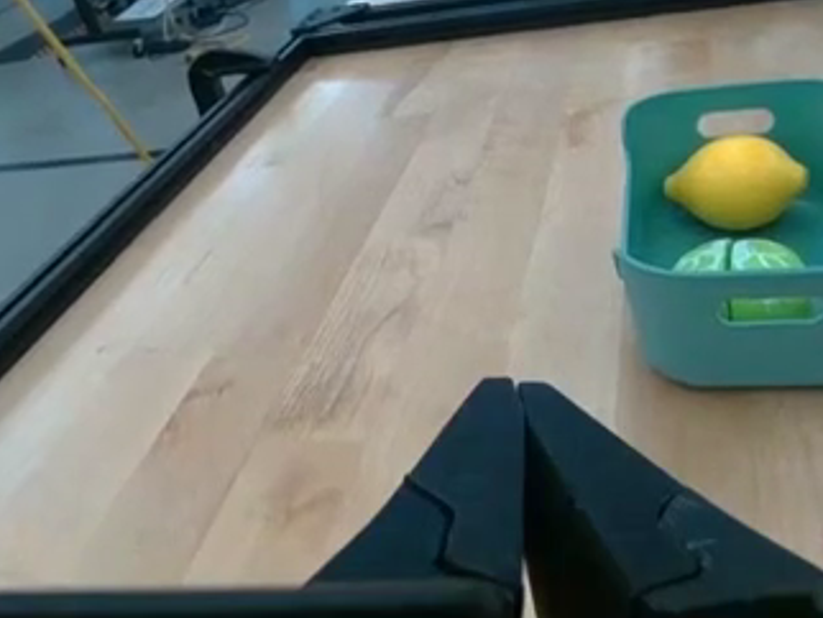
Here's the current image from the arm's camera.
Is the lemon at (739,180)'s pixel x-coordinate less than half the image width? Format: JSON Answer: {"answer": "no"}
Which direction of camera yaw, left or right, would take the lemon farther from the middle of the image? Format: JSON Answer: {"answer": "left"}
